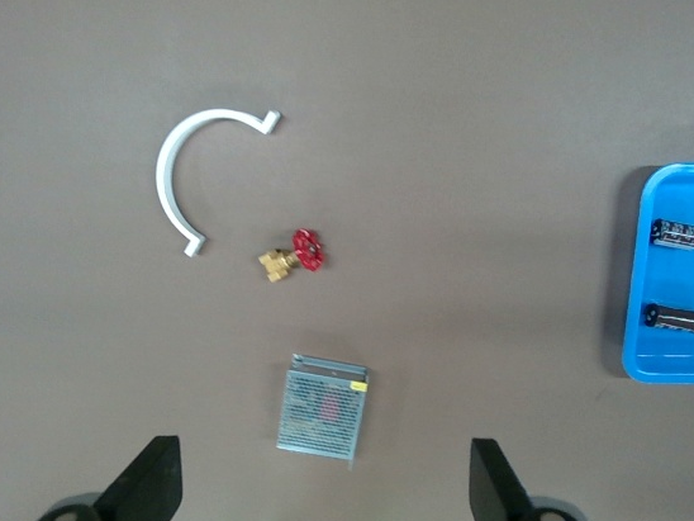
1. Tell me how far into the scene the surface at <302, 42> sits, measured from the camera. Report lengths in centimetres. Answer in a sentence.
In camera coordinates, the surface at <302, 42> has a depth of 56.8 centimetres.
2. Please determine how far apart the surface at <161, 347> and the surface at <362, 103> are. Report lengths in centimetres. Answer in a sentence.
Measured point to point, the surface at <161, 347> and the surface at <362, 103> are 40.3 centimetres apart.
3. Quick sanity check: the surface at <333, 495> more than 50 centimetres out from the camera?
yes
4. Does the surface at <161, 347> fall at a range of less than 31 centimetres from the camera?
no
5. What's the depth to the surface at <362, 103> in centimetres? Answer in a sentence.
The camera sees the surface at <362, 103> at a depth of 57.6 centimetres.
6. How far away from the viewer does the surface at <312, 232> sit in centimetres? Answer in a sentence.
The depth of the surface at <312, 232> is 60.6 centimetres.
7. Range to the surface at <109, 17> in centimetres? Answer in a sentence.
The estimated depth of the surface at <109, 17> from the camera is 57.4 centimetres.
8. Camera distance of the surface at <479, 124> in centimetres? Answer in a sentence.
From the viewpoint of this photo, the surface at <479, 124> is 57.4 centimetres away.
